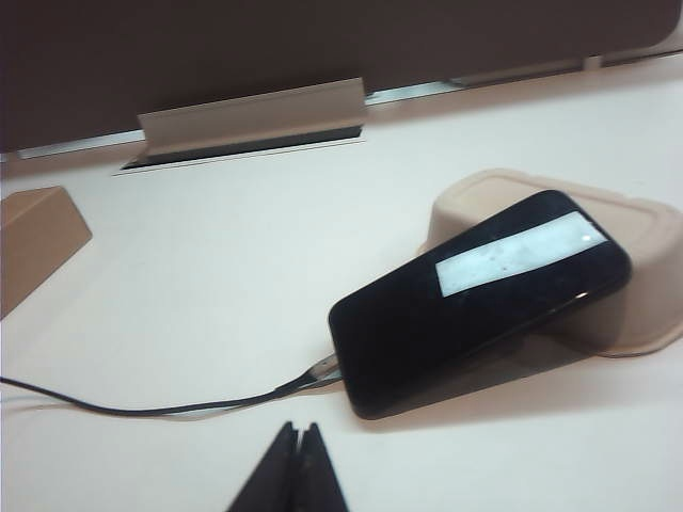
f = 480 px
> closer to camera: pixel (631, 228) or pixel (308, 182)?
pixel (631, 228)
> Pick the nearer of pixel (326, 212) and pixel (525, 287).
pixel (525, 287)
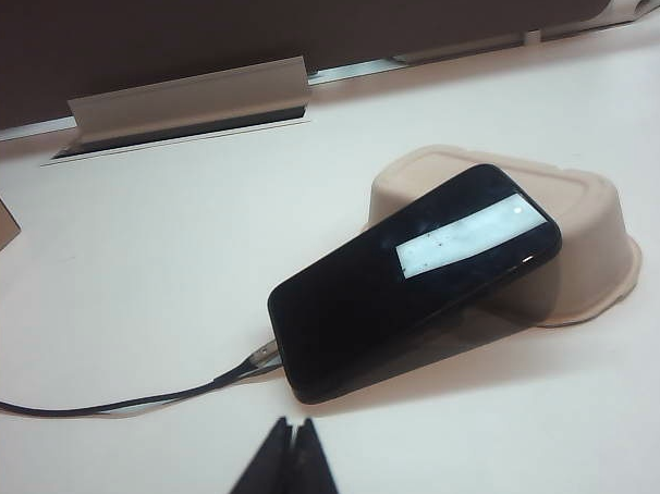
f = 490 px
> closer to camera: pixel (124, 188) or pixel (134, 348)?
pixel (134, 348)
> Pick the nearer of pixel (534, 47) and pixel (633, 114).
pixel (633, 114)
